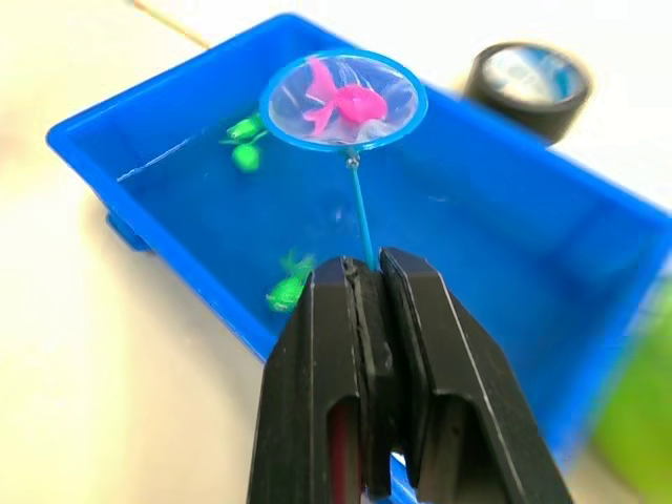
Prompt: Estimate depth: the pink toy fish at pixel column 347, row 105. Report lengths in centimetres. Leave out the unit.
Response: 19.2

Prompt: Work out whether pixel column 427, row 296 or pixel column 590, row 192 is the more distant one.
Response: pixel column 590, row 192

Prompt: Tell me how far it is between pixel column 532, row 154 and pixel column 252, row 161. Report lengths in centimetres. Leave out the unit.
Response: 19.7

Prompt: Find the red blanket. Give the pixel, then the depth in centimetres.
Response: Not in this picture

